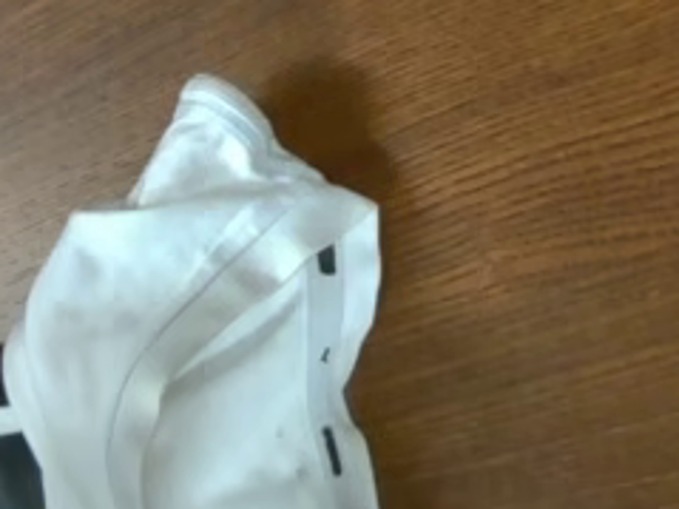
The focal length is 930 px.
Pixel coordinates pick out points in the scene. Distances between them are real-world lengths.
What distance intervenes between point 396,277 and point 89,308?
85mm

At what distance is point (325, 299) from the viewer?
0.242m

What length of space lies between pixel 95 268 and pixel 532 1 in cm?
13.3

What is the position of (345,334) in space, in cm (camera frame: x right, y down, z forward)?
(0.2, 2.2, 25.2)

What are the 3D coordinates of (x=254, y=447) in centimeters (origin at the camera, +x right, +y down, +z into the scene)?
(-2.1, 4.9, 23.2)

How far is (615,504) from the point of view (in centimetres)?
24.4

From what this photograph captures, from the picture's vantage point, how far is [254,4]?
0.273 m

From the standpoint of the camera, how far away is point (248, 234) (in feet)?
0.750

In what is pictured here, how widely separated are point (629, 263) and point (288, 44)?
11.5cm

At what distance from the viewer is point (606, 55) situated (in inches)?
9.40

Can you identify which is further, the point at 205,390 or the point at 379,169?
the point at 379,169

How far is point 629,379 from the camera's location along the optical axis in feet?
0.792

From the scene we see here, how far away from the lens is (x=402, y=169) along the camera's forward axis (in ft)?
0.853

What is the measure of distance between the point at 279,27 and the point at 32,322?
0.357 ft

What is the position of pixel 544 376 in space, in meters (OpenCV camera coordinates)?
(0.056, 0.033, 0.249)

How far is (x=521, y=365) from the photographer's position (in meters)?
0.251

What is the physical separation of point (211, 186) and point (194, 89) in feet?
0.086

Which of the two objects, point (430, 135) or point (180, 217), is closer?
point (180, 217)

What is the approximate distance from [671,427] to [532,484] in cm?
4.1

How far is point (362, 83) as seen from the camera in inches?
10.35
